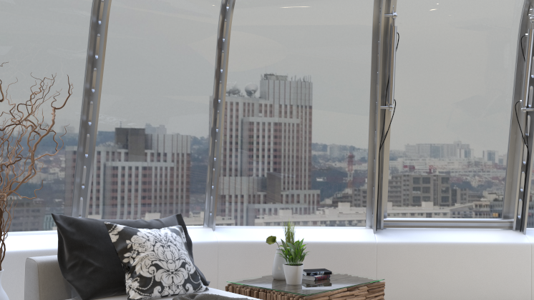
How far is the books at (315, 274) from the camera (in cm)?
527.1
